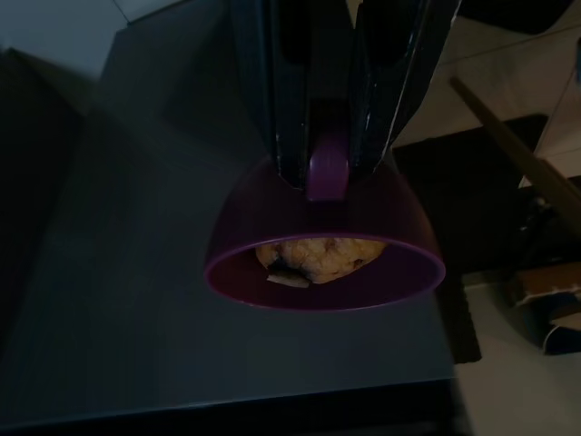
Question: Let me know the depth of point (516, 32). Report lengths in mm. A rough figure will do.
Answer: 921 mm

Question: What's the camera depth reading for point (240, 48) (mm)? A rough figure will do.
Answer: 70 mm

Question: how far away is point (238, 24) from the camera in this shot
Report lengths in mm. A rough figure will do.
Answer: 66 mm

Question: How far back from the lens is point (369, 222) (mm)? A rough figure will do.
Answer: 98 mm

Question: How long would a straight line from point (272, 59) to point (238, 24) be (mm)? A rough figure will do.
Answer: 9 mm

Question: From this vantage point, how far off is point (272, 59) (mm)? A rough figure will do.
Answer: 67 mm

